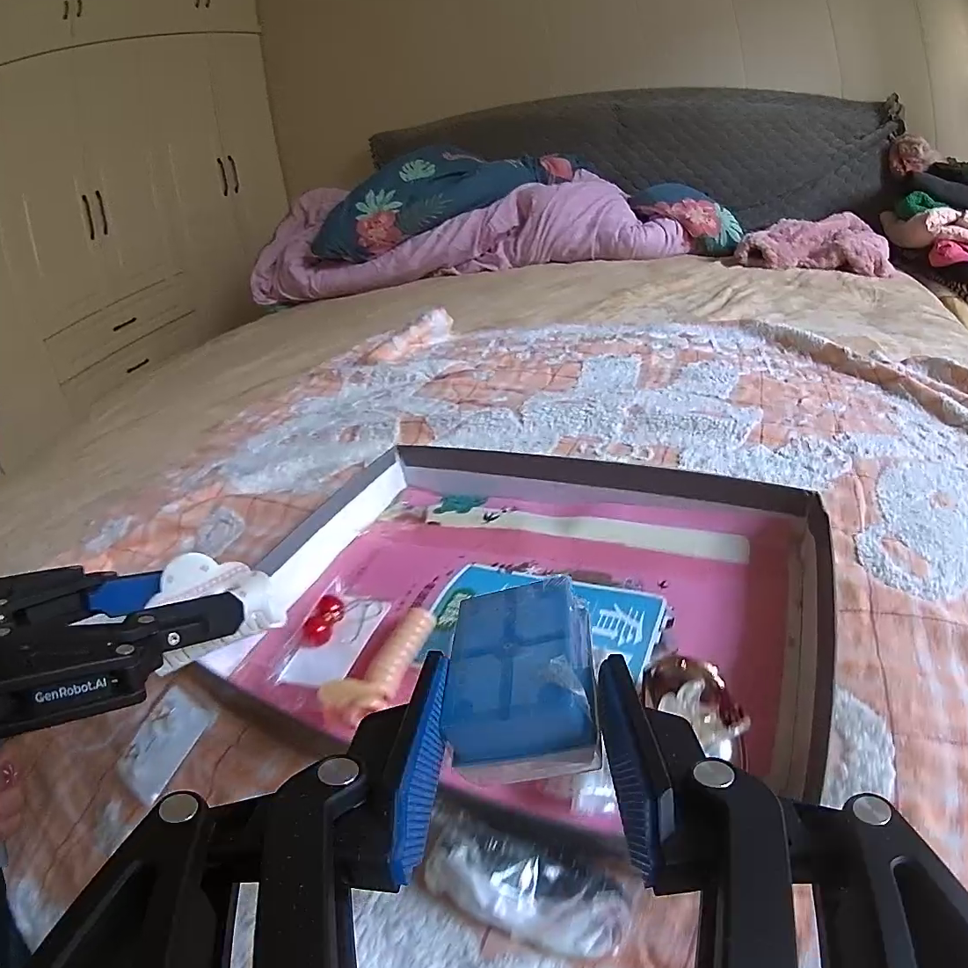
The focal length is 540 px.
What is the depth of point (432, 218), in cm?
129.9
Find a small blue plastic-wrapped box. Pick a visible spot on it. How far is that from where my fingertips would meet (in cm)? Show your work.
Where the fingertips would meet: pixel (529, 685), depth ≈ 12.9 cm
Small blue plastic-wrapped box: pixel (517, 714), depth ≈ 9.9 cm
Forward = object depth − fingertip depth = 9.9 − 12.9 = -3.0 cm
Right of the fingertips ≈ -0.3 cm
Down from the fingertips ≈ -0.3 cm
Distance = √(forward² + right² + down²) = √((-3.0)² + (-0.3)² + (-0.3)²) = 3.0 cm
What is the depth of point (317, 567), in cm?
33.6
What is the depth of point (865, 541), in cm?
29.6
